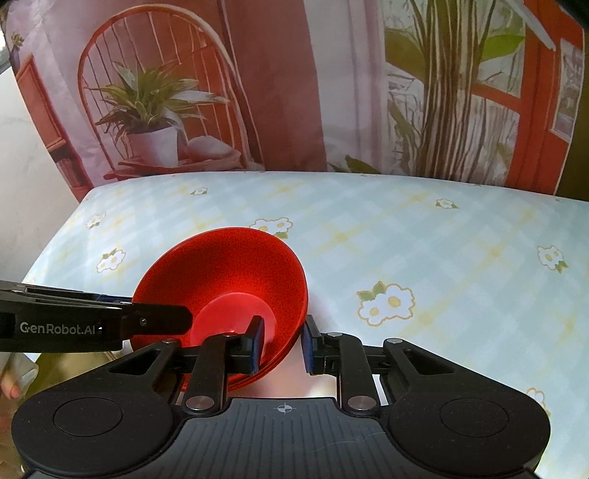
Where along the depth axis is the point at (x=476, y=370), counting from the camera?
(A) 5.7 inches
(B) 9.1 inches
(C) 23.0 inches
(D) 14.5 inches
(A)
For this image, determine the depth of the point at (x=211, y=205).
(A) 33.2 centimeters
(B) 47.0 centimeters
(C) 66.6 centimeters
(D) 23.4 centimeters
(A)
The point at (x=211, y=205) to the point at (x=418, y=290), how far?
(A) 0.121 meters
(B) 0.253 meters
(B)
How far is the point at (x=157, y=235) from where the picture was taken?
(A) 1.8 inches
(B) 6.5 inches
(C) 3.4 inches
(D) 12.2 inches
(D)
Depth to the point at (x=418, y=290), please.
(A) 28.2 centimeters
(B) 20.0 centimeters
(B)
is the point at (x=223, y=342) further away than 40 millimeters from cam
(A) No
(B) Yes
(B)
